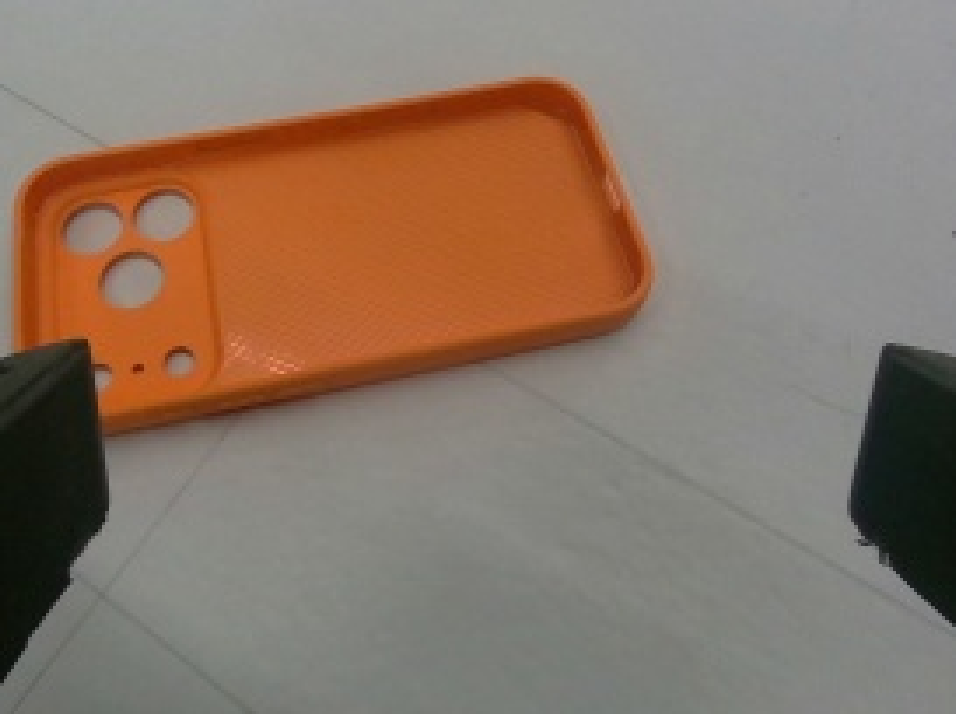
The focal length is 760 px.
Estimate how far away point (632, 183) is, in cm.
20.9
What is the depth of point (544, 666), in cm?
16.0
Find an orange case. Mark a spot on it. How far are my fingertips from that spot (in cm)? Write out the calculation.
Where the fingertips would meet: at (465, 372), depth ≈ 11.2 cm
Orange case: at (414, 239), depth ≈ 20.2 cm
Ahead = object depth - fingertip depth = 20.2 - 11.2 = 9.0 cm
Right of the fingertips ≈ -0.6 cm
Down from the fingertips ≈ -3.0 cm
Total distance = sqrt(ahead^2 + right^2 + down^2) = sqrt(9.0^2 + (-0.6)^2 + (-3.0)^2) = 9.5 cm
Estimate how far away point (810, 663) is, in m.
0.159
